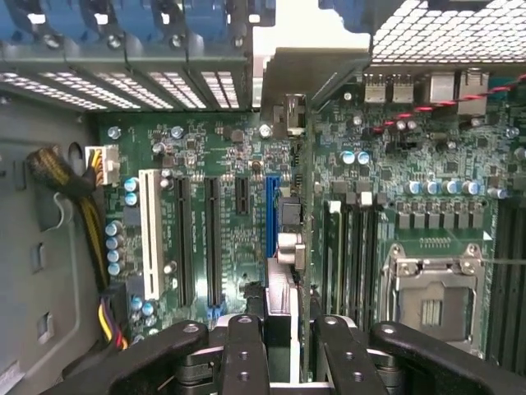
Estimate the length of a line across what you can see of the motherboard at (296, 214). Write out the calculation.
Actual span ≈ 27.4 cm
Opposite edges: (105, 206), (495, 224)
Apparent span = sqrt((495 - 105)^2 + (224 - 206)^2) = 390 px
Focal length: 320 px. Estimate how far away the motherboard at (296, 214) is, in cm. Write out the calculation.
Distance = focal length * actual span / apparent span = 320 * 27.4 / 390 = 22.5 cm
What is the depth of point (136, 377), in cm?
8.2
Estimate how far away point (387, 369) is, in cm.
9.6
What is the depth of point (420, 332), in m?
0.10
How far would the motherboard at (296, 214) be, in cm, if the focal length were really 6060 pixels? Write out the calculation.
Distance = focal length * actual span / apparent span = 6060 * 27.4 / 390 = 425.8 cm
